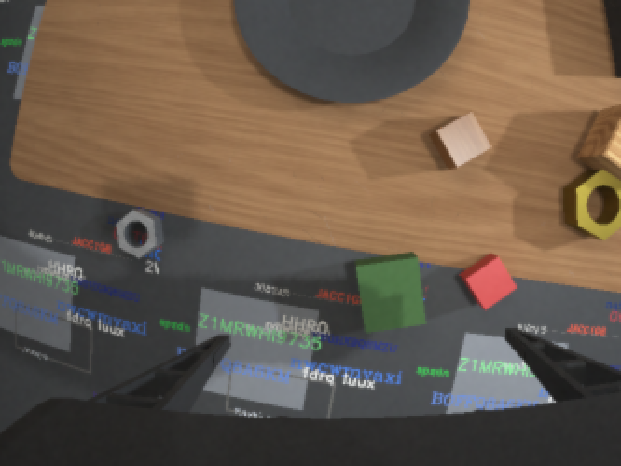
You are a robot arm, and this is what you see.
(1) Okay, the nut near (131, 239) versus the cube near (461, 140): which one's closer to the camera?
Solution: The cube.
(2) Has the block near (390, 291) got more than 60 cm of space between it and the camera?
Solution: No.
